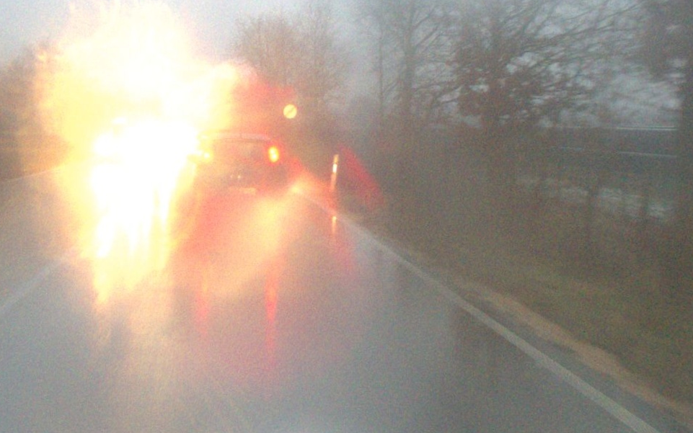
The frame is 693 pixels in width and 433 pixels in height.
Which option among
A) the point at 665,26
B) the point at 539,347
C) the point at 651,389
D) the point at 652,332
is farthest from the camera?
the point at 665,26

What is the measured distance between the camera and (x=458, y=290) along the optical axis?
11464mm

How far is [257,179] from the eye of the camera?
1908 cm

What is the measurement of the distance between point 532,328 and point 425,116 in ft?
92.3

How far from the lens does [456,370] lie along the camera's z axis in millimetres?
7696

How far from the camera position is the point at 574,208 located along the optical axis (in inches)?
885

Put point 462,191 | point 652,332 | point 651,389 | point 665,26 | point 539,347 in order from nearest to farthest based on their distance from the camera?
1. point 651,389
2. point 539,347
3. point 652,332
4. point 665,26
5. point 462,191

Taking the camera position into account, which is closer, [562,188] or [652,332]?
[652,332]

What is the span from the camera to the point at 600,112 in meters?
22.0

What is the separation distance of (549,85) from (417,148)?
41.5 feet

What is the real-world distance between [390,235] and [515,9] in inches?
423

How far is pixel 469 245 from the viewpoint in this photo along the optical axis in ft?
49.5

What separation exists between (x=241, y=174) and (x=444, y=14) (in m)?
12.7

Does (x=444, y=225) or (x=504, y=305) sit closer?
(x=504, y=305)

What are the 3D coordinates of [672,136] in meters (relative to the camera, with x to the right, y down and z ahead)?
(4.04, -0.97, 14.89)

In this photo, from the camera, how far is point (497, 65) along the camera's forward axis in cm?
2747

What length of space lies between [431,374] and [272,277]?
11.8m

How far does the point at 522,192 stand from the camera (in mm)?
27705

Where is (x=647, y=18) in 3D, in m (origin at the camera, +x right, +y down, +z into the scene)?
(3.70, -2.34, 14.59)

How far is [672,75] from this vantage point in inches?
589

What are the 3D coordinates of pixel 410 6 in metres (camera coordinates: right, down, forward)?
(2.13, -6.61, 38.42)

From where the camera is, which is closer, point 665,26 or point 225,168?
point 665,26

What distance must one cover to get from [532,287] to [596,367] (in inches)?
127
